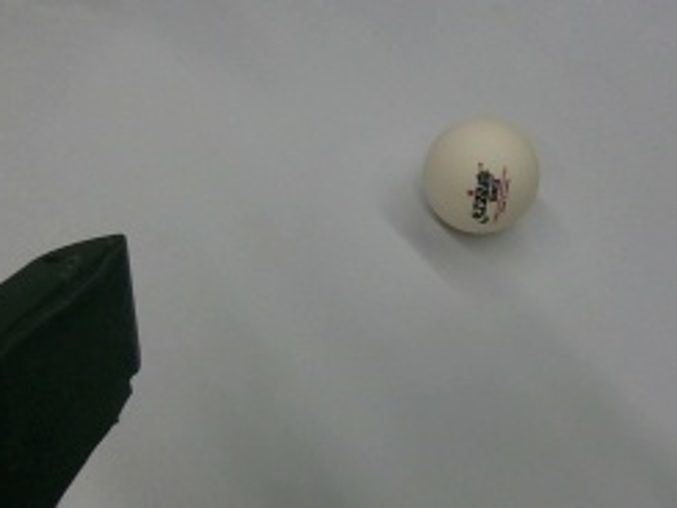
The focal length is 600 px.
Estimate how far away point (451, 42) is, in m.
0.28
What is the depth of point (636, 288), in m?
0.21
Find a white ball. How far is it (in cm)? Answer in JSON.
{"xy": [482, 175], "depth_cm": 18.9}
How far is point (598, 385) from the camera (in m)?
0.19
